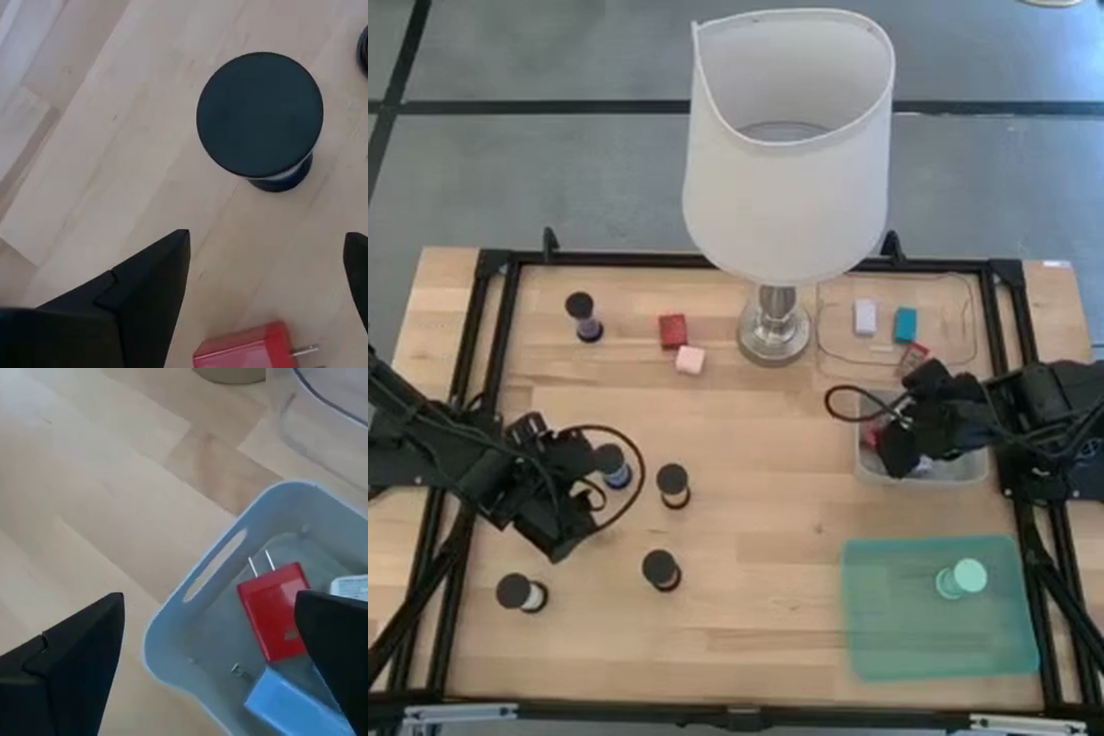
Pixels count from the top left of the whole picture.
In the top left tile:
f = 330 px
<question>width of the black-capped hourglass @ (260, 118)?
A: 1.8 in B: 1.0 in</question>
<answer>A</answer>
